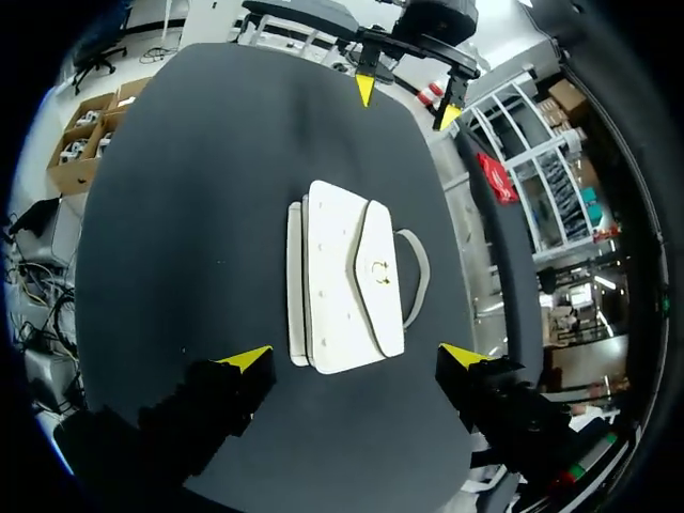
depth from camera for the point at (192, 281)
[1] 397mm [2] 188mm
2
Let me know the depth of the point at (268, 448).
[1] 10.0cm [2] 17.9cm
2
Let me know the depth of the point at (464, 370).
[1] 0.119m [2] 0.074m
2
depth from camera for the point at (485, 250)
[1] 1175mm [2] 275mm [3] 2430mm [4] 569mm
3
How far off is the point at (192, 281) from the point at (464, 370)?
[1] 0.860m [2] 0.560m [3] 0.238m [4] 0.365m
3
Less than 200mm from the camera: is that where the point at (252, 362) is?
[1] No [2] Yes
2
